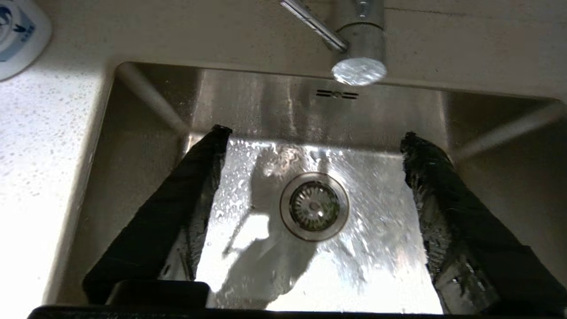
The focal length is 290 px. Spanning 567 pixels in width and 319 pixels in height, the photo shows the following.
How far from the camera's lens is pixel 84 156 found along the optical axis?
286 millimetres

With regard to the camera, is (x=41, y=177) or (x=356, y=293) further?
(x=356, y=293)

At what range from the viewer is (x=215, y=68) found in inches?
12.81

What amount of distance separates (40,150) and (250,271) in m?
0.33

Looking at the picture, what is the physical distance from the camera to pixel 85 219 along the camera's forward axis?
284 millimetres

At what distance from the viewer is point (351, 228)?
0.50m

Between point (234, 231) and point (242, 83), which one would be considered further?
point (234, 231)

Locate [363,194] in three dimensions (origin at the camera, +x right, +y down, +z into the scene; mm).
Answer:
(137, 54, 508)

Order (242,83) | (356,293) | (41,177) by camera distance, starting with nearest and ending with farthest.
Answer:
(41,177) < (242,83) < (356,293)

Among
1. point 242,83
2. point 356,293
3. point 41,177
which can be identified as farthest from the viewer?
point 356,293

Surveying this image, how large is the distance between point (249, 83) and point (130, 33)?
143 millimetres

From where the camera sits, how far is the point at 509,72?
323 millimetres

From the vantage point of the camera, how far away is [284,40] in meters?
0.33

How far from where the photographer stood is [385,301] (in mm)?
465

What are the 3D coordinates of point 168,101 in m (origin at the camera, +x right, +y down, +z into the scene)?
(-0.160, -0.087, 0.403)

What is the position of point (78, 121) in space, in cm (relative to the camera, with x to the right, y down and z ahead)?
(-20.8, -4.3, 29.3)

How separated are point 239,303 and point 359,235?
22.6 centimetres

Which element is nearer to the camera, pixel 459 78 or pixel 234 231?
pixel 459 78

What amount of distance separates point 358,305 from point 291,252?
134 millimetres

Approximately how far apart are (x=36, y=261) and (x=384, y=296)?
45.2cm

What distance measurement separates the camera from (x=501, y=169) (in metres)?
0.40

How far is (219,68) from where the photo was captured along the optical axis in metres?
0.33

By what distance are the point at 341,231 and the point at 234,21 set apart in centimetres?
35.7
